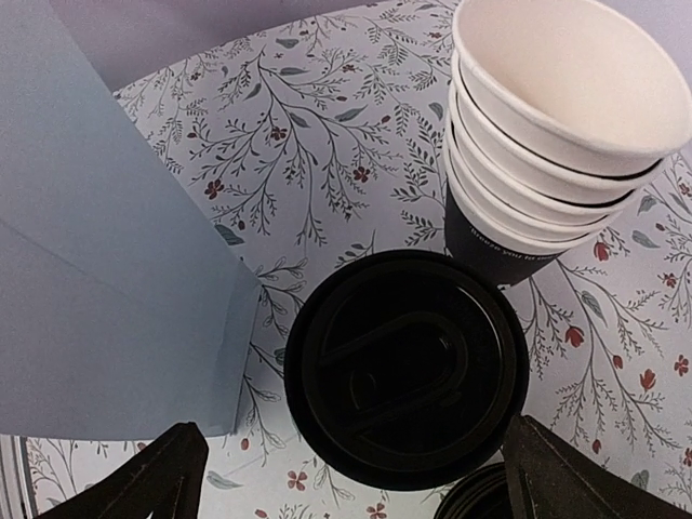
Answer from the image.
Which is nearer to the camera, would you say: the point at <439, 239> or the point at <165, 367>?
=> The point at <165, 367>.
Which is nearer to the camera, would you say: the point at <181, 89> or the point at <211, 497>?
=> The point at <211, 497>.
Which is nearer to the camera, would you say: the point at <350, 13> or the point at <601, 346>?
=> The point at <601, 346>.
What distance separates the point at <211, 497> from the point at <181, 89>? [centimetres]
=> 40.7 centimeters.
